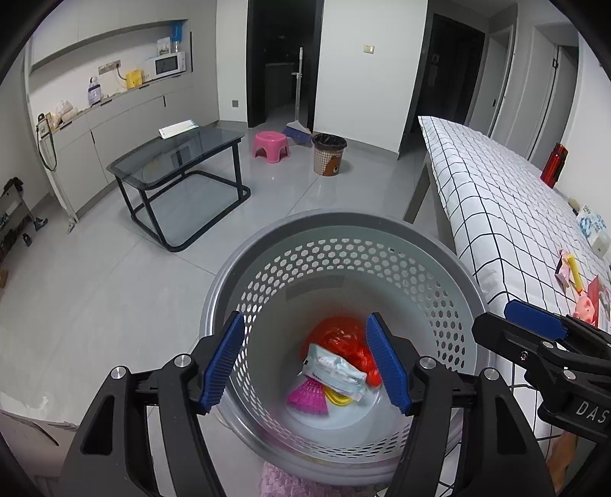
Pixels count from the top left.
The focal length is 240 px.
[request] If you measured straight from the small bin at pixel 329,153 to the white checked cloth at pixel 497,199 with a ruler, what would you get? Give it in cm. A rough figure will do.
[reply] They're about 144 cm apart.
[request] How long would a straight line from the pink shuttlecock at pixel 307,396 to the red plastic bag at pixel 340,338 be? Give it in cm. A rough figure will do.
[reply] Somewhere around 11 cm.
[request] Tell me how far into the scene the pink stool at pixel 269,147 sits, measured from the camera. Give it in cm. A rough figure will do.
[reply] I'd say 175 cm.
[request] Estimate the true distance between the pale blue wrapper at pixel 334,371 and the grey perforated basket at pixel 344,245. Give it in cm. A rough figure will do.
[reply] Straight line: 19 cm.
[request] What's the depth to the red plastic bag at pixel 340,338? Give it in cm. A rough figure will do.
[reply] Roughly 35 cm from the viewpoint.
